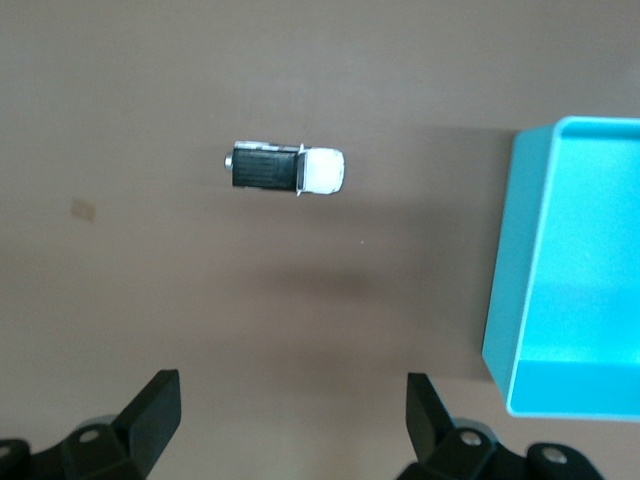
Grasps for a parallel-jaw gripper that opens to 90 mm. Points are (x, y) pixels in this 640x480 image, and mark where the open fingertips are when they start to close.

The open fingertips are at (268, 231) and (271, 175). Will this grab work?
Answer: No

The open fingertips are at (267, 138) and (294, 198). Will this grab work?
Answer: Yes

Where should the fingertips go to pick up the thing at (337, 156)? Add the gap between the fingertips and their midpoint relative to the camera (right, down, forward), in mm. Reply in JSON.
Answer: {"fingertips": [[288, 198], [291, 140]], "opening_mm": 65, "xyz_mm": [-36, -80, 435]}

